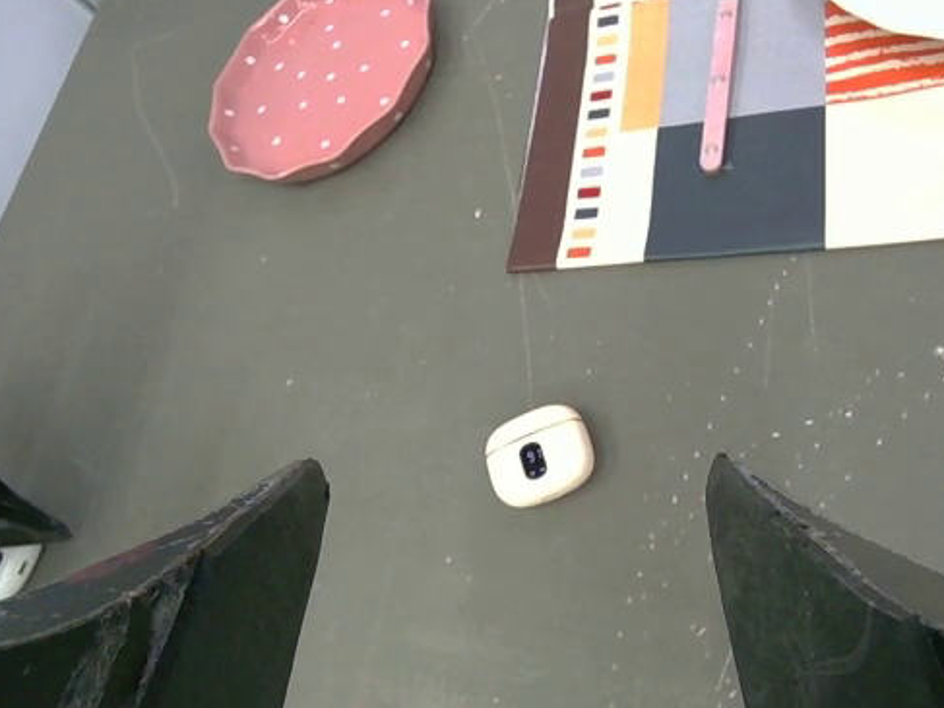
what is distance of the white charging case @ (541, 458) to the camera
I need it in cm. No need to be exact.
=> I'd estimate 37 cm.
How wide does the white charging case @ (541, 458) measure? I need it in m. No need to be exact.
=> I'd say 0.05 m.
